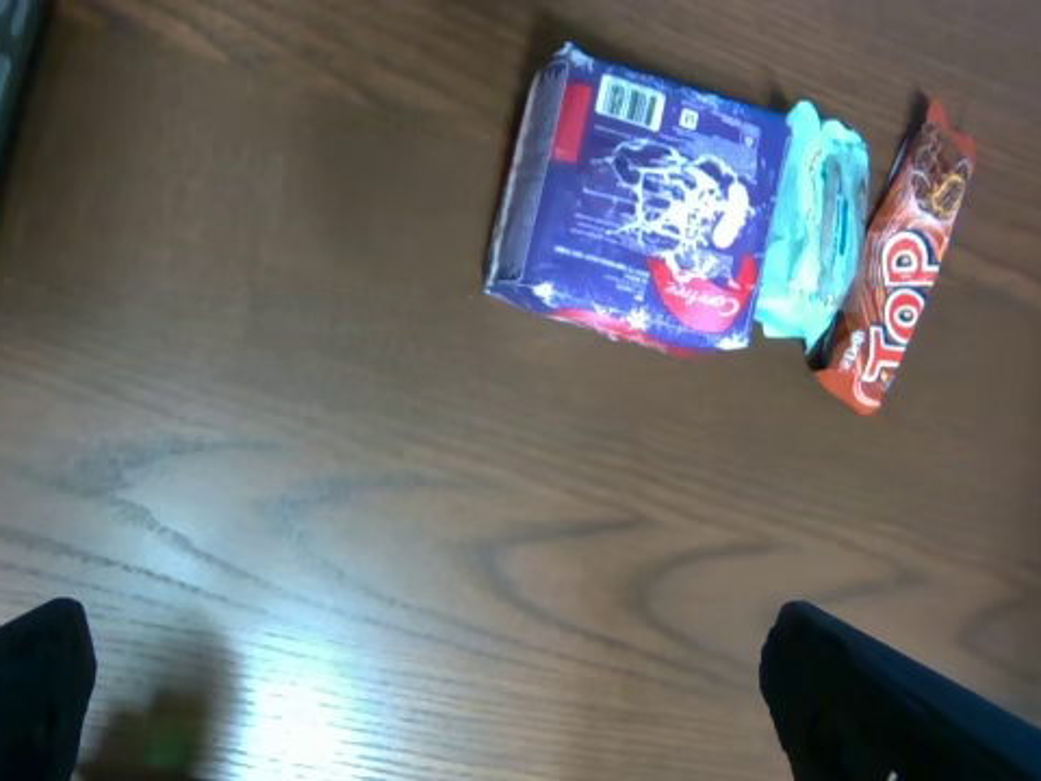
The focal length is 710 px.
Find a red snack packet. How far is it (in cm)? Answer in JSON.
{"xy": [866, 339], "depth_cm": 39.6}
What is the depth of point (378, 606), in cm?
38.2
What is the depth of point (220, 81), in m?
0.35
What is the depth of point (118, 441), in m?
0.35
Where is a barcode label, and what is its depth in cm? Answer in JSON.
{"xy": [630, 100], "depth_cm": 32.7}
